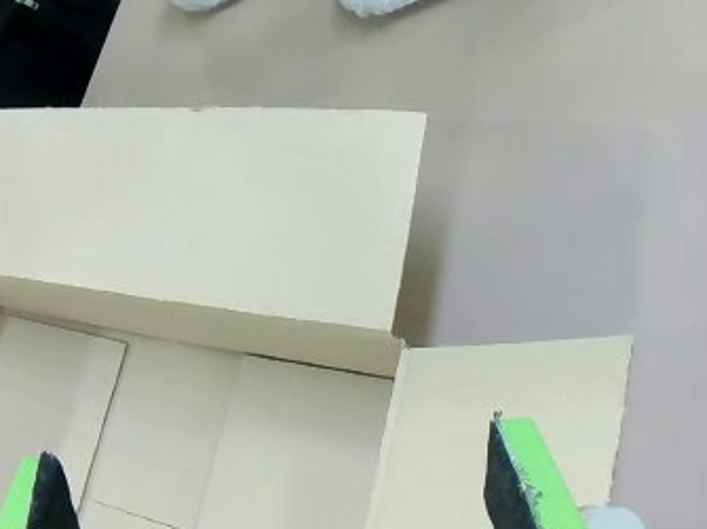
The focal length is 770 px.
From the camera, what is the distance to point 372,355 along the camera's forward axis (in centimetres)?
42.5

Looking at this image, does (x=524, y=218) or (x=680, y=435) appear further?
(x=524, y=218)

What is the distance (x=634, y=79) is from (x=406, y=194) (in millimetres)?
220

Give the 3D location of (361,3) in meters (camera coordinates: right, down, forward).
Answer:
(0.010, -0.192, 0.540)

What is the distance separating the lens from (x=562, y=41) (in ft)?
1.707

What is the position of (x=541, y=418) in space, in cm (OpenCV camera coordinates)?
(7.5, 6.0, 29.2)

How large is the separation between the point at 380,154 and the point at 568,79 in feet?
0.622

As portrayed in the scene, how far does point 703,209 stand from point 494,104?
161 millimetres

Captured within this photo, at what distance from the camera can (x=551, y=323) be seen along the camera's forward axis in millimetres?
457

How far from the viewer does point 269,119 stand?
1.396 feet

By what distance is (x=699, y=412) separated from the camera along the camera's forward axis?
1.362 ft

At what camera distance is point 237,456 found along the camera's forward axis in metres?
0.476

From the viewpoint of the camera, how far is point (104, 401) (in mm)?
514

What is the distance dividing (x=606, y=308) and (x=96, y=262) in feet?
1.013

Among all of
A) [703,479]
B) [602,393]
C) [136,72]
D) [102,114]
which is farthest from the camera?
[136,72]

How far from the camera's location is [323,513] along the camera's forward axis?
450mm

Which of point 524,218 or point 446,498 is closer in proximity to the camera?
point 446,498
